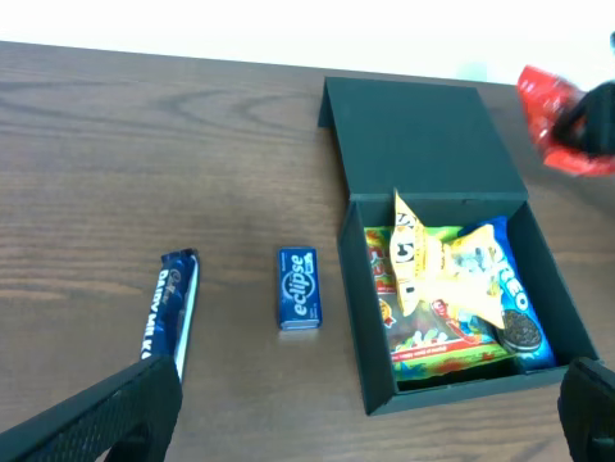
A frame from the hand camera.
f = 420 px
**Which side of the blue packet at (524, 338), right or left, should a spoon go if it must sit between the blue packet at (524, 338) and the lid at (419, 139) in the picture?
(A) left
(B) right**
A

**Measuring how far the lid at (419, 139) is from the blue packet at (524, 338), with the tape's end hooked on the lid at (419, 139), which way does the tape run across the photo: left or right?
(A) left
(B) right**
B

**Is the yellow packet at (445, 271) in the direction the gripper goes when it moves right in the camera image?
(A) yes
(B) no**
A

